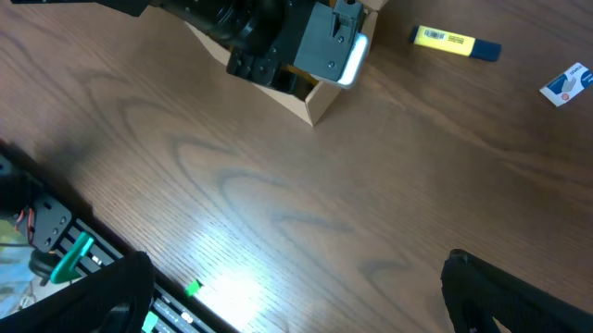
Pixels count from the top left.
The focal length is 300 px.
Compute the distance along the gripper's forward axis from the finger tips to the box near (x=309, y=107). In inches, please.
Close to 11.0 inches.
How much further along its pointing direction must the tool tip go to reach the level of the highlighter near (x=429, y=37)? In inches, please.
The highlighter near (x=429, y=37): 14.8 inches.
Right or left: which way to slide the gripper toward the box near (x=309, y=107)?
I'd say right.
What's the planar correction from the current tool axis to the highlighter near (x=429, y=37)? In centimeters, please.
Aligning the claw with the highlighter near (x=429, y=37) in the gripper's frame takes 18.4 centimeters to the right and 6.1 centimeters up.
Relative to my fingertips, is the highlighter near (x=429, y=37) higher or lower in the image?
The highlighter near (x=429, y=37) is higher in the image.
